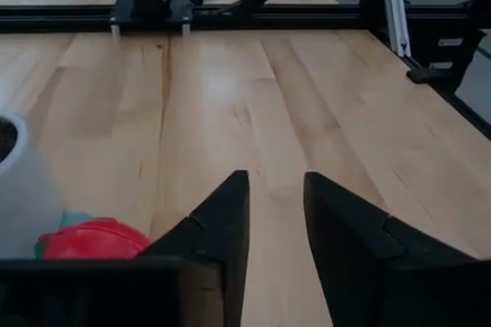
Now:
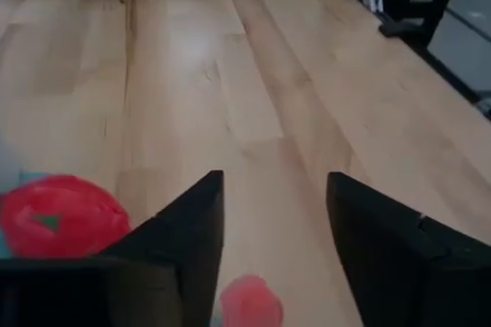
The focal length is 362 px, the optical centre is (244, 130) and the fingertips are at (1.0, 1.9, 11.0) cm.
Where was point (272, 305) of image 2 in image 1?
out of view
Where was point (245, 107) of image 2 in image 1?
[274, 151]
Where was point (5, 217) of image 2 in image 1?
[50, 255]
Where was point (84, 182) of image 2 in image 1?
[121, 225]
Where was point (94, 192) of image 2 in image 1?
[130, 234]
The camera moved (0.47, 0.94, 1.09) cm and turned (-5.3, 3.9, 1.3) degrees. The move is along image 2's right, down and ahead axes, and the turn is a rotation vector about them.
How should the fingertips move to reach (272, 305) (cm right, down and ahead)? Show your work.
Same point in image 1: out of view, so can't triangulate
Depth by eye ≈ 17.6 cm
Right of the camera = (x − centre x) × depth ÷ focal length = (272 − 244) × 17.6 ÷ 362 = 1.4 cm
Down from the camera = (y − centre y) × depth ÷ focal length = (305 − 130) × 17.6 ÷ 362 = 8.5 cm
From the fingertips = (right, down, depth) − fingertips = (1.4, 8.5, 17.6) − (1.0, 1.9, 11.0) = (0.4, 6.6, 6.6) cm
Would closing now pinch that exact spot? no
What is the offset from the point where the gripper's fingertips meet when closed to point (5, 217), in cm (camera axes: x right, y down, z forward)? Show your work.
Same point in image 1: (50, 255)
Lens distortion: small
Corrected for the turn = (50, 255) rotated by (5.3, -3.9, -1.3) degrees = (26, 227)
Parallax in x = 26 − 5 = 21 px
Pixels from centre = 26 − 244 = -218 px
Depth = (focal length × move right − pixels from centre × move ahead) ÷ parallax = (362 × 0.47 − (-218) × 1.09) ÷ 21 = (170.14 − (-237.62)) ÷ 21 = 407.76 ÷ 21 = 19.4 cm
Right of the camera ≈ -13.0 cm
Down from the camera ≈ 4.7 cm
From the fingertips = (right, down, depth) − fingertips = (-13.0, 4.7, 19.4) − (1.0, 1.9, 11.0) = (-14.0, 2.8, 8.4) cm
Would closing now pinch that exact spot? no
